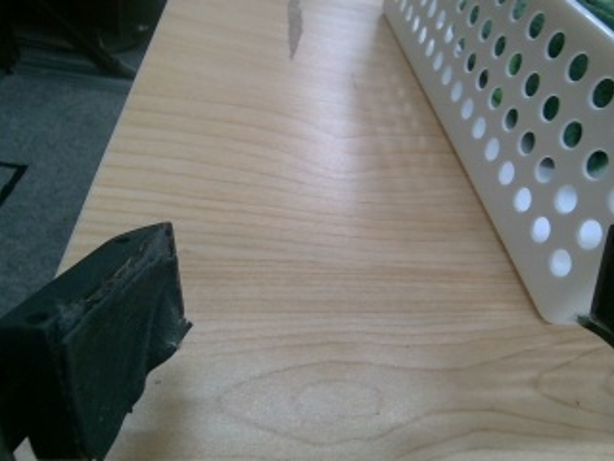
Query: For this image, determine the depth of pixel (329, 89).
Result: 8.6 in
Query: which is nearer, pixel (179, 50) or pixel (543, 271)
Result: pixel (543, 271)
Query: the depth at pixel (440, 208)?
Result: 6.9 in
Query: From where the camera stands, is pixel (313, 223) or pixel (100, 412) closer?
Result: pixel (100, 412)
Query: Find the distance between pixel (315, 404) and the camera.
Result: 4.4 in
